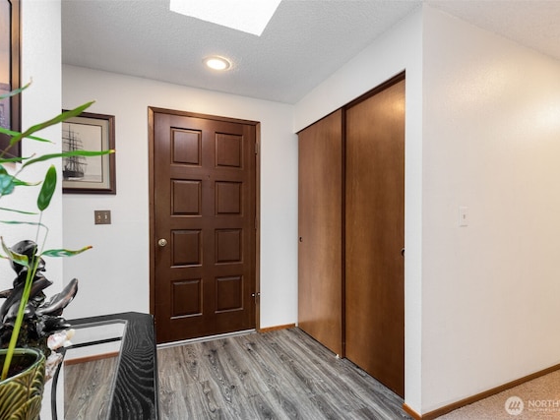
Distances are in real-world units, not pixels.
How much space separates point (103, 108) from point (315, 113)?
173 cm

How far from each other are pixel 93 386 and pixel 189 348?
71 centimetres

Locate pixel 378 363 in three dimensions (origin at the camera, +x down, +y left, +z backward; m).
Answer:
(1.04, -0.66, -1.95)

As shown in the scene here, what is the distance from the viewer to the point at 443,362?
163cm

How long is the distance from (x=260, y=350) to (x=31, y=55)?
235cm

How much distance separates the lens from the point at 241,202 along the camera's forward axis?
2.77 metres

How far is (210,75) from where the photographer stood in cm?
235

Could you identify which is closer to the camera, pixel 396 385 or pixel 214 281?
pixel 396 385

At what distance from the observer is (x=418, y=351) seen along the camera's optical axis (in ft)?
5.20

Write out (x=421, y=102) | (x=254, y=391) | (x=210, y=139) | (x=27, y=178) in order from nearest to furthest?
1. (x=27, y=178)
2. (x=421, y=102)
3. (x=254, y=391)
4. (x=210, y=139)

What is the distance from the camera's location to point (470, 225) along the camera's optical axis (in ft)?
5.63

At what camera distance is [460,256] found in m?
1.68

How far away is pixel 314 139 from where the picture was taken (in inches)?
104

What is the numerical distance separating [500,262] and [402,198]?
30.5 inches

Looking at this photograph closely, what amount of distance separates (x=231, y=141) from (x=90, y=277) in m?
1.62

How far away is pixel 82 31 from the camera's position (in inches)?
70.8

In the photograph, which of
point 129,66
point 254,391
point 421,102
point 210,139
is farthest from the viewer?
point 210,139

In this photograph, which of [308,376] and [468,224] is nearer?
[468,224]

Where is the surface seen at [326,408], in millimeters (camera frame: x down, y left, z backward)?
(1175, -273, -1709)

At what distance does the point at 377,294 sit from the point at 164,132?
212 cm

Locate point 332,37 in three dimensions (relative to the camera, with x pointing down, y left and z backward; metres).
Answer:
(-1.10, -0.33, -1.86)

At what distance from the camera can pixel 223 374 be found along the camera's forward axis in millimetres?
2071

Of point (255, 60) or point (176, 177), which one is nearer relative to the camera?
point (255, 60)
